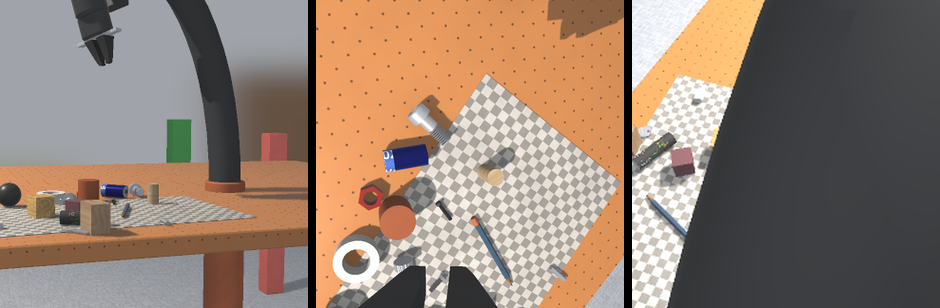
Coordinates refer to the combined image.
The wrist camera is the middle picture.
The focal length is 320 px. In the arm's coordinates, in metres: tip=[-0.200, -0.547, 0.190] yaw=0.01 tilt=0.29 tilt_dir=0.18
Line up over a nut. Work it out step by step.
Nut: pixel (374, 203)
Where the gripper would land: (394, 168)
Offset right in the image ≈ -0.023 m
Offset up in the image ≈ -0.043 m
Image right, in the arm's axes = (cos(yaw), sin(yaw)) = (cos(0.01), sin(0.01)) = (1.000, 0.010)
Image up, in the arm's axes = (-sin(yaw), cos(yaw)) = (-0.010, 1.000)
Move = offset right × image right + offset up × image up = -0.023 × (1.000, 0.010) + (-0.043) × (-0.010, 1.000) = (-0.023, -0.043) m
New position = tip + move = (-0.200, -0.547) + (-0.023, -0.043) = (-0.223, -0.590) m
Length of the move = √((-0.023)² + (-0.043)²) = 0.049 m
Already lined up (within 0.02 m)? 0.049 ≥ 0.02, so no
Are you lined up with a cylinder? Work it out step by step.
Cylinder: pixel (396, 217)
Where the gripper would land: (394, 168)
Offset right in the image ≈ -0.001 m
Offset up in the image ≈ -0.051 m
Image right, in the arm's axes = (cos(yaw), sin(yaw)) = (cos(0.01), sin(0.01)) = (1.000, 0.010)
Image up, in the arm's axes = (-sin(yaw), cos(yaw)) = (-0.010, 1.000)
Move = offset right × image right + offset up × image up = -0.001 × (1.000, 0.010) + (-0.051) × (-0.010, 1.000) = (0.000, -0.051) m
New position = tip + move = (-0.200, -0.547) + (0.000, -0.051) = (-0.200, -0.598) m
Length of the move = √(0.000² + (-0.051)²) = 0.051 m
Lined up (within 0.02 m)? 0.051 ≥ 0.02, so no
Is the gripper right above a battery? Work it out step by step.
Battery: pixel (405, 157)
Where the gripper would land: (394, 168)
Offset right in the image ≈ 0.013 m
Offset up in the image ≈ 0.014 m
Image right, in the arm's axes = (cos(yaw), sin(yaw)) = (cos(0.01), sin(0.01)) = (1.000, 0.010)
Image up, in the arm's axes = (-sin(yaw), cos(yaw)) = (-0.010, 1.000)
Move = offset right × image right + offset up × image up = 0.013 × (1.000, 0.010) + 0.014 × (-0.010, 1.000) = (0.013, 0.014) m
New position = tip + move = (-0.200, -0.547) + (0.013, 0.014) = (-0.187, -0.533) m
Length of the move = √(0.013² + 0.014²) = 0.019 m
Lined up (within 0.02 m)? 0.019 < 0.02, so yes
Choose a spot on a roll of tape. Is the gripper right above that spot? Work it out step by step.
Roll of tape: pixel (356, 271)
Where the gripper would land: (394, 168)
Offset right in the image ≈ -0.048 m
Offset up in the image ≈ -0.125 m
Image right, in the arm's axes = (cos(yaw), sin(yaw)) = (cos(0.01), sin(0.01)) = (1.000, 0.010)
Image up, in the arm's axes = (-sin(yaw), cos(yaw)) = (-0.010, 1.000)
Move = offset right × image right + offset up × image up = -0.048 × (1.000, 0.010) + (-0.125) × (-0.010, 1.000) = (-0.047, -0.125) m
New position = tip + move = (-0.200, -0.547) + (-0.047, -0.125) = (-0.247, -0.672) m
Length of the move = √((-0.047)² + (-0.125)²) = 0.134 m
Lined up (within 0.02 m)? 0.134 ≥ 0.02, so no
